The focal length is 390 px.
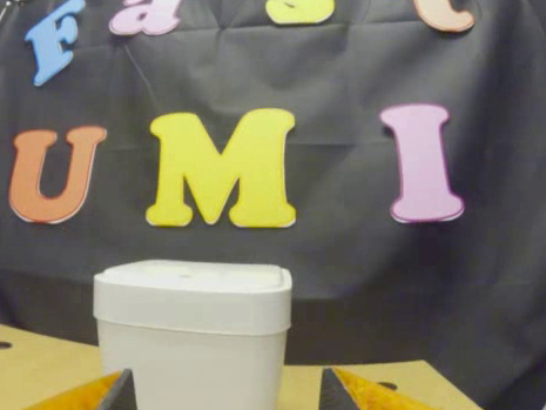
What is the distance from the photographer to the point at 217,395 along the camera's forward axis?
0.31m

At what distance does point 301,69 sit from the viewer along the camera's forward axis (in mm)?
872

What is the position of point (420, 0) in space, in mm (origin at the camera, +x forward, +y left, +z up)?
(810, -414, 620)

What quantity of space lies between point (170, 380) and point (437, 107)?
2.634 feet

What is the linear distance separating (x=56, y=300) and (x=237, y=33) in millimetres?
934

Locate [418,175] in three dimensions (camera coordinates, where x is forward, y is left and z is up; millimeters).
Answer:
(770, -318, 73)

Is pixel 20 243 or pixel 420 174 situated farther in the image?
pixel 20 243

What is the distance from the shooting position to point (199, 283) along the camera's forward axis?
329 mm

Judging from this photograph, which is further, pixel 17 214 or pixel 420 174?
pixel 17 214

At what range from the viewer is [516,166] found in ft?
2.41

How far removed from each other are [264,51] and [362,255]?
61.5cm

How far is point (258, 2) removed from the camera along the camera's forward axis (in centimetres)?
90.8

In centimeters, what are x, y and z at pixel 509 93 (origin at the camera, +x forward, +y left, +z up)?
(74.3, -58.4, 30.7)

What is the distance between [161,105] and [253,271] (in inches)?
24.87

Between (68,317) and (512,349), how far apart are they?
3.657ft

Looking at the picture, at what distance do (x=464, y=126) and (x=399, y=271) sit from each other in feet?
1.31

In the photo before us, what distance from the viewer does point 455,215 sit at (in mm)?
746

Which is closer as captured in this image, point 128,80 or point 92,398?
point 92,398

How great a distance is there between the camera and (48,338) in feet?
2.58

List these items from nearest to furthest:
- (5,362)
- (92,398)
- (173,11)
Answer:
(92,398), (5,362), (173,11)

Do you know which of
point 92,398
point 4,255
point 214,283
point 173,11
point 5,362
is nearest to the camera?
point 92,398

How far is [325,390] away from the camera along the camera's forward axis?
14.8 centimetres

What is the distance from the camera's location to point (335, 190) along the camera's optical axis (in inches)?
32.17
